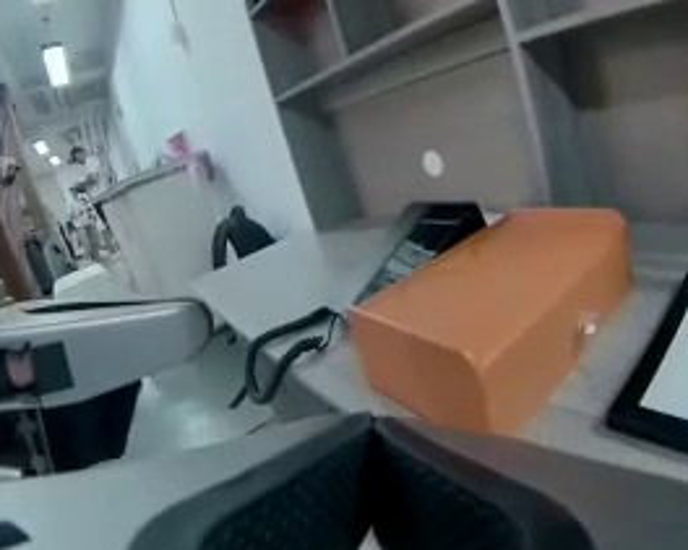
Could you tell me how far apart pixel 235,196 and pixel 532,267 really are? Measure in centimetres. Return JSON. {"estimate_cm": 156.4}
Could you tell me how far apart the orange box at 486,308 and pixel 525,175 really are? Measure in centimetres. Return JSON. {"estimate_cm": 40.8}
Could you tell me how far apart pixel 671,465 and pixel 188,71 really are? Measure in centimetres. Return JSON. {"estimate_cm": 198.2}
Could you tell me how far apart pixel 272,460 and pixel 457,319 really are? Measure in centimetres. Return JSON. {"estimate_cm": 21.2}
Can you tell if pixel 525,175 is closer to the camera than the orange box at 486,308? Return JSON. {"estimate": false}
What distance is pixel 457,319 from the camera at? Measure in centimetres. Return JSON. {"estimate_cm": 27.2}
